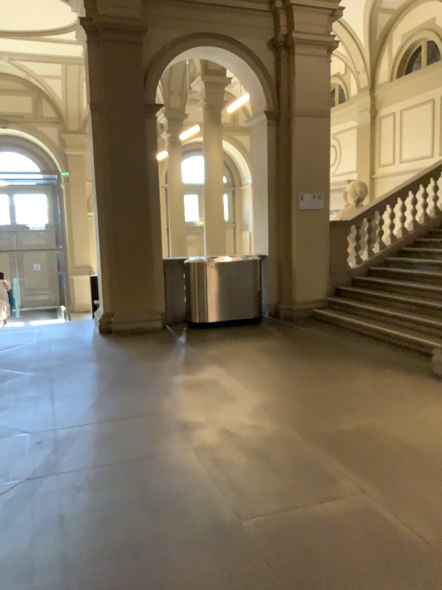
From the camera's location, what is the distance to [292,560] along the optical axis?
7.02ft

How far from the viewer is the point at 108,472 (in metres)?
2.95

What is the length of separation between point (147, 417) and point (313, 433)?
1.26 m

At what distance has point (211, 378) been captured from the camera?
473cm

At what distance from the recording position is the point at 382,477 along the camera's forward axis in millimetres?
2824

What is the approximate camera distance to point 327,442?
10.8ft

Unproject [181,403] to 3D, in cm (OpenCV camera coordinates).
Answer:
(-33, 91, 408)

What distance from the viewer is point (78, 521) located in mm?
2475

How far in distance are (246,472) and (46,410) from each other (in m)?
1.92

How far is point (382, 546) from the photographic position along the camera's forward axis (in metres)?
2.22

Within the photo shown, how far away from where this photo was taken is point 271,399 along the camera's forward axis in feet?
13.6

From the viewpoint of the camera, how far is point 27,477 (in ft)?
9.63

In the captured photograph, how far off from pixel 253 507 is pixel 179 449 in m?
0.81

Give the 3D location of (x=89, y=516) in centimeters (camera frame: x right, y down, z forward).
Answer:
(-67, 113, 251)

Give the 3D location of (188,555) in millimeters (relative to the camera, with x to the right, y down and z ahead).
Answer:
(-147, 1161, 2195)
